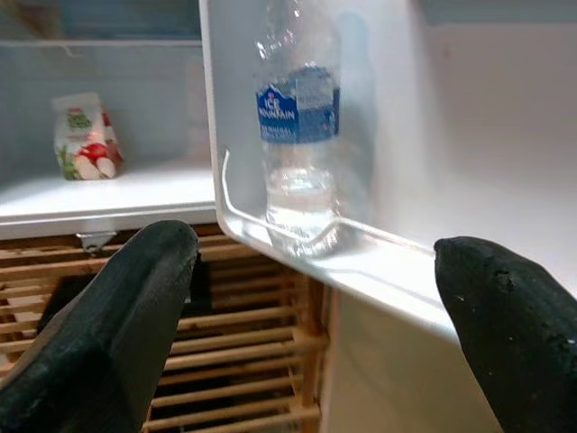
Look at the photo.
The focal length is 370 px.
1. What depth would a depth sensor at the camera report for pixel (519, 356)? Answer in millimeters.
About 68 mm
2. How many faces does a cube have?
Six faces
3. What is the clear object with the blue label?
It is a plastic water bottle.
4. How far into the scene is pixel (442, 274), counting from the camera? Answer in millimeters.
About 97 mm
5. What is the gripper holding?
The gripper isn't holding anything; its fingers are open.
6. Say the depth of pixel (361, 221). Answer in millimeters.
About 314 mm
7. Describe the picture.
Two dark gripper fingers reach toward an open white compartment with a clear bottle on its door rack, a white packet with red and green printing on a shelf, and wooden slats below.
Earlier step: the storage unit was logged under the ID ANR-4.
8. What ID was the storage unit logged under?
The storage unit was logged under the ID ANR-4.
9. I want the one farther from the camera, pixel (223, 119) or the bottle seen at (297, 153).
Pixel (223, 119)
